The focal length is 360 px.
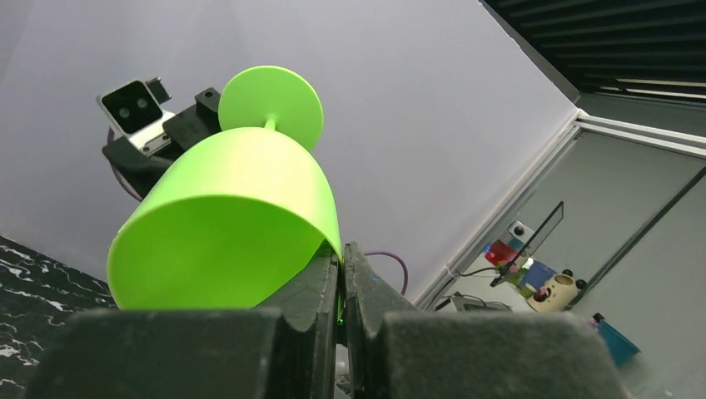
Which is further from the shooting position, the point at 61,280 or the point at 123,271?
the point at 61,280

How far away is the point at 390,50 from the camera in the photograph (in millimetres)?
701

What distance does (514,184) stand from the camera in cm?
85.8

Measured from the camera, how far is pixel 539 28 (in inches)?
119.40

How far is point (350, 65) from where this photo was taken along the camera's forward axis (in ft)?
2.31

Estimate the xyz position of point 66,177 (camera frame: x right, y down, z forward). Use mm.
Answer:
(-602, -55, 763)

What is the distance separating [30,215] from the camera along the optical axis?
31.02 inches

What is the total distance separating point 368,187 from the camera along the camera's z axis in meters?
0.81

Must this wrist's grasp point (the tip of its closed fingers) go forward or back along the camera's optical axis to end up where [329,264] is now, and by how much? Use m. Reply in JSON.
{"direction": "back", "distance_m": 0.039}

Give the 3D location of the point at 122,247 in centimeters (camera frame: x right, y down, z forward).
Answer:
(-8.0, 1.6, 12.7)

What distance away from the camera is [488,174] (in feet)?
2.75

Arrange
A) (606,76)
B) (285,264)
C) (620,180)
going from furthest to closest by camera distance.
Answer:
(606,76), (620,180), (285,264)

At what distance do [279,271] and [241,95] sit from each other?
0.14 m

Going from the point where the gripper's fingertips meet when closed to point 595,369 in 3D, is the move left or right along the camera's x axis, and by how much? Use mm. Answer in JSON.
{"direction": "right", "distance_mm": 24}

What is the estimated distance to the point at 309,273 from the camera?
0.340 ft

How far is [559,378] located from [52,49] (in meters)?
0.91

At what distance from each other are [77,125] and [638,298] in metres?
3.07

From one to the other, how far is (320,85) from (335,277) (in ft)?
2.17

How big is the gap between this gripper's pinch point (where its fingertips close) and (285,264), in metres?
0.04

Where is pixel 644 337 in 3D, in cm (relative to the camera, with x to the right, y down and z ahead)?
(186.9, 84.7, 222.6)

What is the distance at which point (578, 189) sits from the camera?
3.04m

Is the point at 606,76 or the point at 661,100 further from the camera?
the point at 606,76

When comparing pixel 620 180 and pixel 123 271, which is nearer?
pixel 123 271

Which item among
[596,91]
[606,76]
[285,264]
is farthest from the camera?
[596,91]

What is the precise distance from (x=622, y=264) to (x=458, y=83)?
2.57 m

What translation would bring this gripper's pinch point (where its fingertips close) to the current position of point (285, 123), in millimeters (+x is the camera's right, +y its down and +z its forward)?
(-42, -75, 111)

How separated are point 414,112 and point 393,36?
0.15 metres
